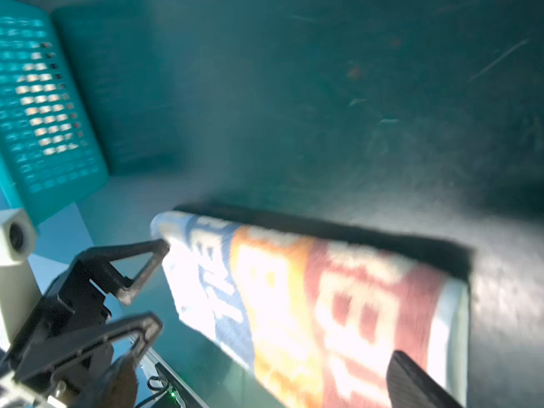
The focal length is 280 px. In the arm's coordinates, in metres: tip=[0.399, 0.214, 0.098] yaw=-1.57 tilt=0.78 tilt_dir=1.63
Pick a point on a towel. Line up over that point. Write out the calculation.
Towel: pixel (308, 316)
Going straight down, the gripper lands at: (349, 271)
Error right in the image ≈ -0.016 m
Error up in the image ≈ -0.037 m
Image right, in the arm's axes = (cos(yaw), sin(yaw)) = (cos(-1.57), sin(-1.57)) = (0.001, -1.000)
Image up, in the arm's axes = (-sin(yaw), cos(yaw)) = (1.000, 0.001)
Move = error right × image right + error up × image up = -0.016 × (0.001, -1.000) + (-0.037) × (1.000, 0.001) = (-0.037, 0.016) m
New position = tip + move = (0.399, 0.214) + (-0.037, 0.016) = (0.362, 0.230) m
Distance to move = √((-0.037)² + 0.016²) = 0.040 m
Already lined up (within 0.02 m)? 0.040 ≥ 0.02, so no
